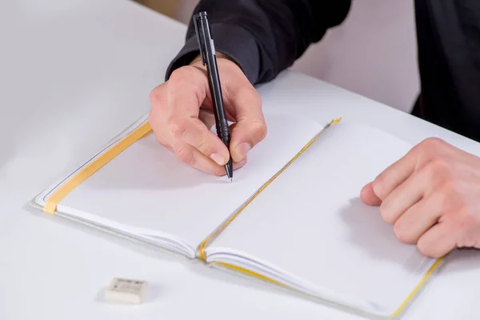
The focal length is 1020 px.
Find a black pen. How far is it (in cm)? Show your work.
Position in the image: (214, 83)
Edge pixels: (199, 13), (231, 181)
Span in pixels = √((231 − 199)² + (181 − 13)²) = 171 px
True span ≈ 13.6 cm
Distance = focal length × true span ÷ span in pixels = 1020 × 13.6 ÷ 171 = 81.1 cm
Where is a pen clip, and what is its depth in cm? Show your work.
Position in the image: (200, 38)
Edge pixels: (196, 14), (204, 65)
Span in pixels = √((204 − 196)² + (65 − 14)²) = 52 px
True span ≈ 4.1 cm
Distance = focal length × true span ÷ span in pixels = 1020 × 4.1 ÷ 52 = 80.4 cm
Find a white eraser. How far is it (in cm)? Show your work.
Position in the image: (126, 290)
Edge pixels: (105, 292), (147, 290)
Span in pixels = √((147 − 105)² + (292 − 290)²) = 42 px
True span ≈ 2.9 cm
Distance = focal length × true span ÷ span in pixels = 1020 × 2.9 ÷ 42 = 70.4 cm
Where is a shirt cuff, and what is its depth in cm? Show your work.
Position in the image: (226, 46)
Edge pixels: (180, 50), (258, 50)
Span in pixels = 258 − 180 = 78 px
True span ≈ 6.8 cm
Distance = focal length × true span ÷ span in pixels = 1020 × 6.8 ÷ 78 = 88.9 cm
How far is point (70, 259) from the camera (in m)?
0.736
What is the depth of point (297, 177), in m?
0.788
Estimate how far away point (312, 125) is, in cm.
84.9
